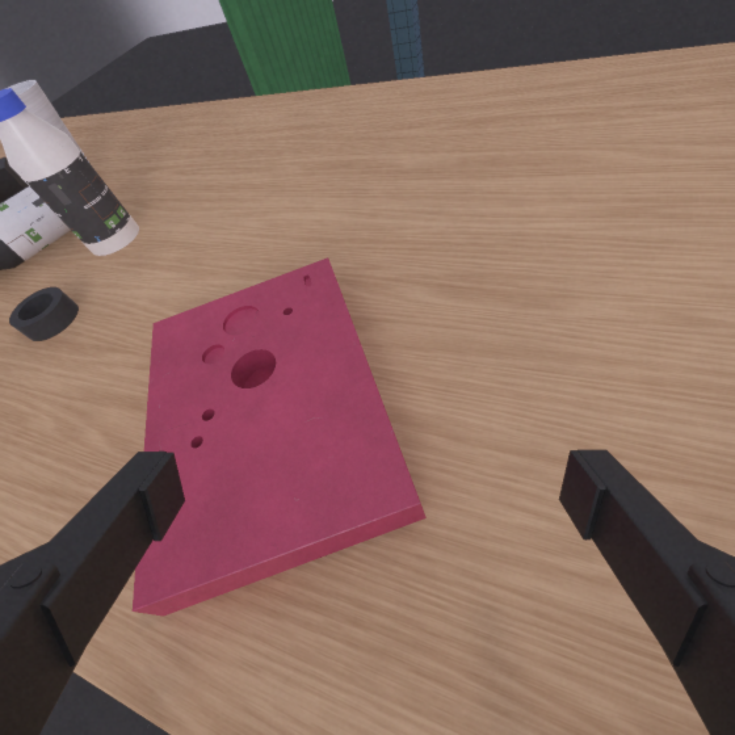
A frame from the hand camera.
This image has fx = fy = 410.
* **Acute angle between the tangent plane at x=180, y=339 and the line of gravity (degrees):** 90°
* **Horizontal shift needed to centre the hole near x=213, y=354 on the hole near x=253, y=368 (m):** 0.04 metres
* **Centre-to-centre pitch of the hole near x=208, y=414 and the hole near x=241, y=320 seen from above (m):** 0.07 metres
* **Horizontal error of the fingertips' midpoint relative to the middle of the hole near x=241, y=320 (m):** 0.18 metres
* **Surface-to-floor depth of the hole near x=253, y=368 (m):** 0.02 metres
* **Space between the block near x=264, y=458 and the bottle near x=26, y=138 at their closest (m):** 0.18 metres
